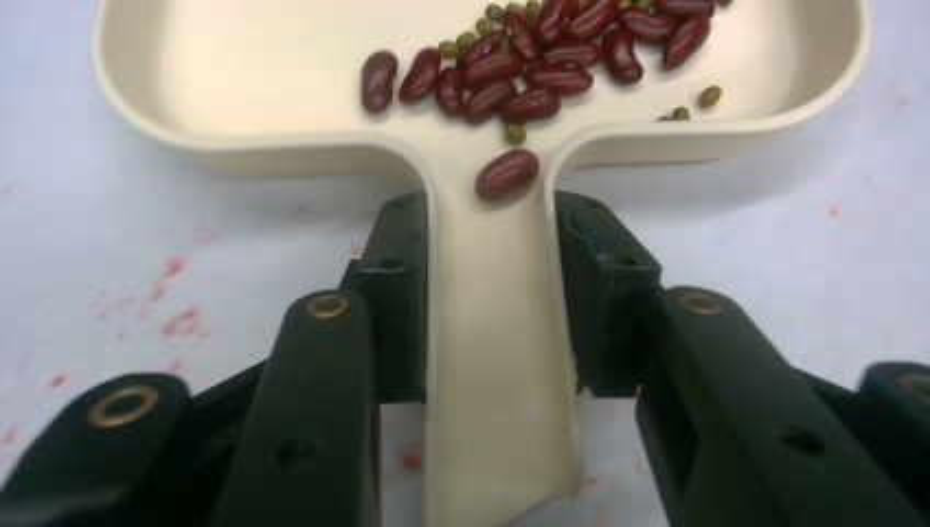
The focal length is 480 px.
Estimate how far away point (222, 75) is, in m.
0.118
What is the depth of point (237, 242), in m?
0.117
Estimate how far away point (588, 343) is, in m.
0.079
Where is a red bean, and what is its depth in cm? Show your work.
Pixel: (512, 170)
Opposite edges: (477, 190), (537, 158)
Size in pixels = sqrt((537 - 477)**2 + (190 - 158)**2) = 68 px
Real size ~ 1.5 cm
Depth = focal length * real size / size in pixels = 480 * 1.5 / 68 = 10.6 cm
